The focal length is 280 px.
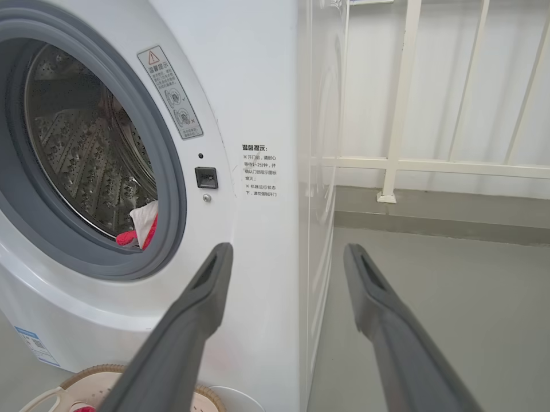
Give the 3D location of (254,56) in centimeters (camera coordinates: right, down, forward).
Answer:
(-1.5, -10.9, 21.5)

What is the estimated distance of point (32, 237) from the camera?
419 mm

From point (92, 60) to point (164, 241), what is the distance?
196 millimetres

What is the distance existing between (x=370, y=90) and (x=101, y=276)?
3.661ft

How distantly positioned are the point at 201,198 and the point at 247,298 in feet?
0.415

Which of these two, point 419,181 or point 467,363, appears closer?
point 467,363

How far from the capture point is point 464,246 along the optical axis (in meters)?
0.970

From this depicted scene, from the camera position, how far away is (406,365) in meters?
0.060

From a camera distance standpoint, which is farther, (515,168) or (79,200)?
(515,168)

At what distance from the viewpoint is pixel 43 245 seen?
42.2 centimetres

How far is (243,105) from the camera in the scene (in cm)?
23.1

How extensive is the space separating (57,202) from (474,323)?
0.940 metres

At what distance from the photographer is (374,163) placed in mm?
1146

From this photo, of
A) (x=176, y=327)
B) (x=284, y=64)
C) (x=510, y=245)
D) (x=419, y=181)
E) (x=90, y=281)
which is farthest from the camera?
(x=419, y=181)

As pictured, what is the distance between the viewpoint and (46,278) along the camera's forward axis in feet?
1.488

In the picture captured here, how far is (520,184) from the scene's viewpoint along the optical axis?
1133 mm

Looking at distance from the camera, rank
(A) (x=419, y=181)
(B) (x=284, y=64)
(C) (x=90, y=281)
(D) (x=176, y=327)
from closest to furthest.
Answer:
(D) (x=176, y=327) < (B) (x=284, y=64) < (C) (x=90, y=281) < (A) (x=419, y=181)

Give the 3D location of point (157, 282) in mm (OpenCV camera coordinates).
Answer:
(-163, 107, 382)

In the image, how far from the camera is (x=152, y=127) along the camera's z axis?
280mm

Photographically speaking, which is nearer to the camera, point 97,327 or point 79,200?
point 97,327

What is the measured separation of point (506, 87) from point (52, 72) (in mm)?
1340

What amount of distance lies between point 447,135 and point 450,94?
15.2cm

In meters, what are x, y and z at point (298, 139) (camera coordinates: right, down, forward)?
(0.019, -0.054, 0.235)
